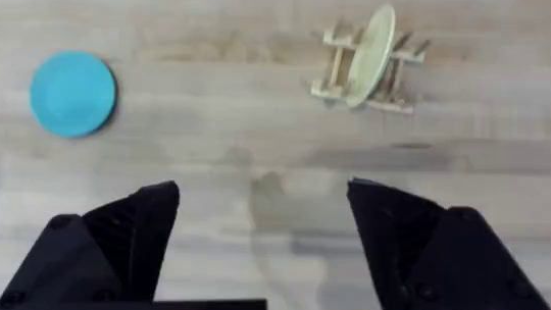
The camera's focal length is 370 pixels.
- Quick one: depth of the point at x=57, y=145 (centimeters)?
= 48.4
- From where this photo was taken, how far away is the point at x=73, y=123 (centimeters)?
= 48.0
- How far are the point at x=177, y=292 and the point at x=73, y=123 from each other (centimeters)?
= 25.8
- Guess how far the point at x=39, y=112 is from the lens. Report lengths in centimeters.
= 48.0
